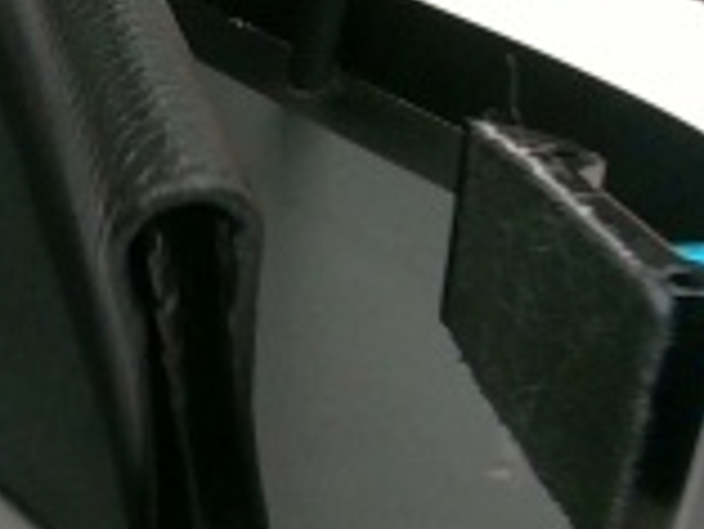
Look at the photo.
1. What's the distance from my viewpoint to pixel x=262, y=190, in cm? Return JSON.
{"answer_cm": 23.3}
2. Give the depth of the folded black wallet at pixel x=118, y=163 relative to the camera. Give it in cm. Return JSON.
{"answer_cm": 10.5}
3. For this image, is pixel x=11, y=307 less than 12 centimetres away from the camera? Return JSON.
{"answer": false}
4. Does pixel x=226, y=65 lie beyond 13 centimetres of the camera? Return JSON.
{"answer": true}
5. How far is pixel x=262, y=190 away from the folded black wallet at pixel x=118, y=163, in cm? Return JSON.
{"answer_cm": 12.8}
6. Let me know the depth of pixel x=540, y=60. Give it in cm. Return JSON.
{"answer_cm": 23.2}
